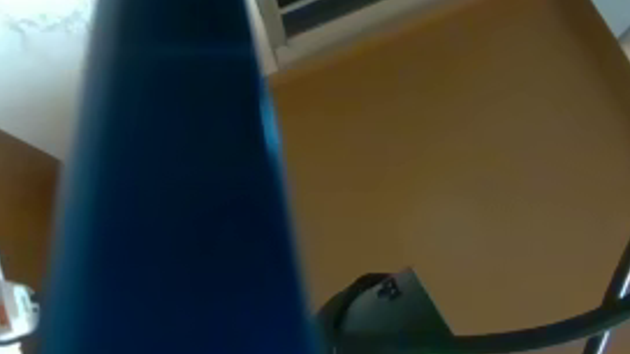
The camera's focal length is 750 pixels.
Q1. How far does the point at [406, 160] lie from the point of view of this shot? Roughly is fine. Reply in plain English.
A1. The z-distance from the camera to the point at [406, 160] is 1090 mm.

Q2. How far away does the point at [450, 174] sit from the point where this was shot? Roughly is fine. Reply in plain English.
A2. Relative to the camera, the point at [450, 174] sits at a depth of 1082 mm.

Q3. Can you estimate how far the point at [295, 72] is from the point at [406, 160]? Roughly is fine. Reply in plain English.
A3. The estimated distance from the point at [295, 72] to the point at [406, 160] is 207 mm.

